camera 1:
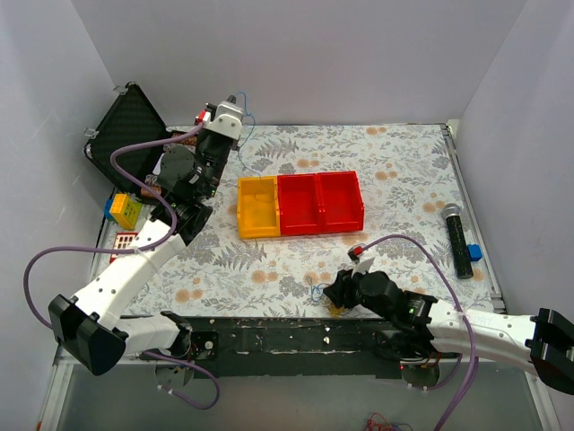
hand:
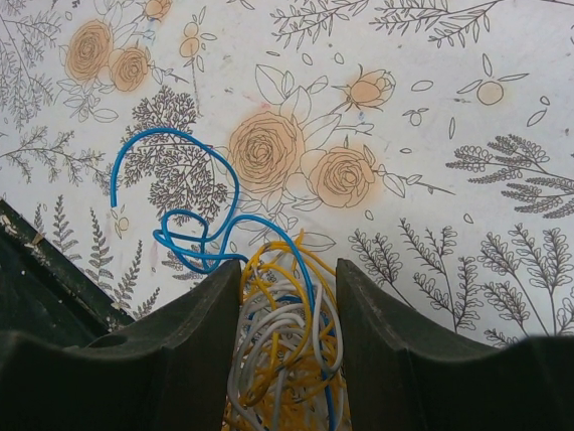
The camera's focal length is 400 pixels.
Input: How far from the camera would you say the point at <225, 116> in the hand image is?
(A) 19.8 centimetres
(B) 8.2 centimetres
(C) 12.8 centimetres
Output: A
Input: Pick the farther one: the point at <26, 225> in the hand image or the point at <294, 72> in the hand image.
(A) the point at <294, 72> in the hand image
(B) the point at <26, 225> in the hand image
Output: B
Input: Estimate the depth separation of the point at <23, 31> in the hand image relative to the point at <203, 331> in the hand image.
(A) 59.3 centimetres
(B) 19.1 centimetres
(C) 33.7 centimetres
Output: B
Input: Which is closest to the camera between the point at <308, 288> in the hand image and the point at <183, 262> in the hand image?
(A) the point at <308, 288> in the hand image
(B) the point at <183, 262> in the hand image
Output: A
